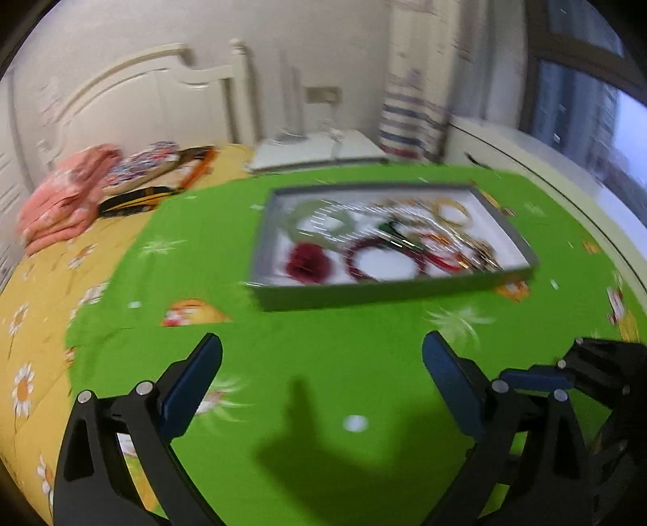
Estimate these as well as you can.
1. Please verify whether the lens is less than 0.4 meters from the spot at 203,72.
No
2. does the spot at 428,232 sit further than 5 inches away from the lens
Yes
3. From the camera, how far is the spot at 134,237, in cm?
61.7 centimeters
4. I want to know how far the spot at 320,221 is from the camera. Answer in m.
0.274 meters
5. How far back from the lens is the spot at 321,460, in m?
0.125 meters
